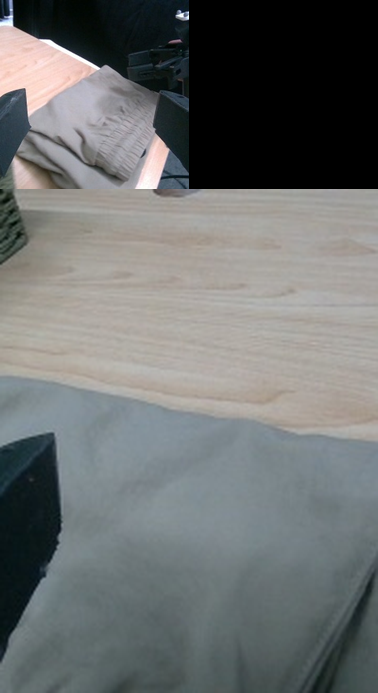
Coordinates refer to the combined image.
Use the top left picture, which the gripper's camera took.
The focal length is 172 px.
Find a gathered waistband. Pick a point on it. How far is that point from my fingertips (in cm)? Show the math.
Where the fingertips would meet: pixel (90, 106), depth ≈ 11.4 cm
Gathered waistband: pixel (123, 136), depth ≈ 24.7 cm
Forward = object depth − fingertip depth = 24.7 − 11.4 = 13.3 cm
Right of the fingertips ≈ 5.9 cm
Down from the fingertips ≈ 5.3 cm
Straight-line distance = √(forward² + right² + down²) = √(13.3² + 5.9² + 5.3²) = 15.5 cm
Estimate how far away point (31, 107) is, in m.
0.31
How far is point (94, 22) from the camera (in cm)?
125.3
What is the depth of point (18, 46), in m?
0.49
